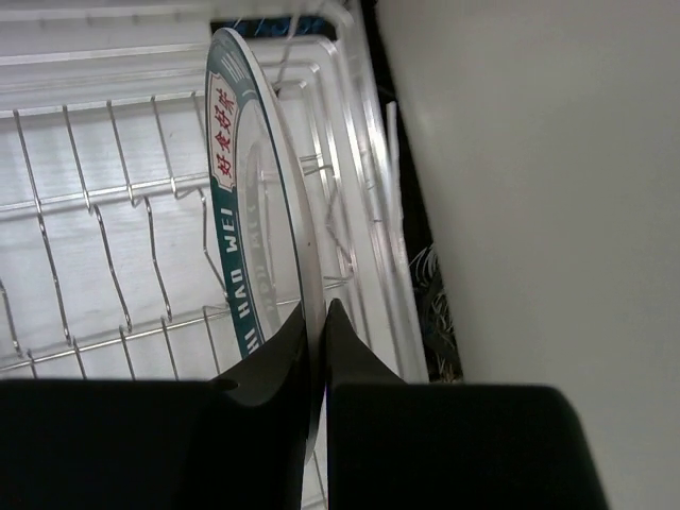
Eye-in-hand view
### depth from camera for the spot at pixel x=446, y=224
Approximately 39.4 centimetres.

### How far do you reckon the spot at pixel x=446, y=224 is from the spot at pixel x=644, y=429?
Approximately 21.7 centimetres.

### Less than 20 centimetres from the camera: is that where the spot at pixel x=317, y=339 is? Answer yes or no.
Yes.

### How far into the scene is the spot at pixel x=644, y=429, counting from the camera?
Approximately 24.5 centimetres.

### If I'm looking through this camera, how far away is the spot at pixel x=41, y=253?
Approximately 31.1 centimetres.

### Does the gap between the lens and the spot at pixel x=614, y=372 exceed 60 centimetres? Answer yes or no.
No.

